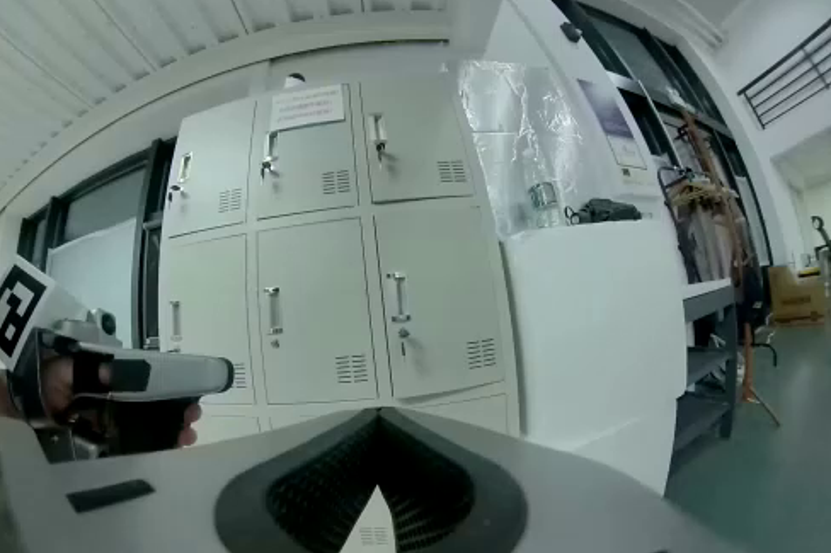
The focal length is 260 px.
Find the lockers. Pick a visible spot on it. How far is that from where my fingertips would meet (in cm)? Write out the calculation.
Where the fingertips would meet: at (372, 409), depth ≈ 10.7 cm
Lockers: at (320, 252), depth ≈ 58.1 cm
Ahead = object depth − fingertip depth = 58.1 − 10.7 = 47.4 cm
Right of the fingertips ≈ -14.8 cm
Down from the fingertips ≈ -13.7 cm
Total distance = √(ahead² + right² + down²) = √(47.4² + (-14.8)² + (-13.7)²) = 51.5 cm
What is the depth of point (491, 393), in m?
0.544
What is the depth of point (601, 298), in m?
0.496
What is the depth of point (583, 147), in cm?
68.1
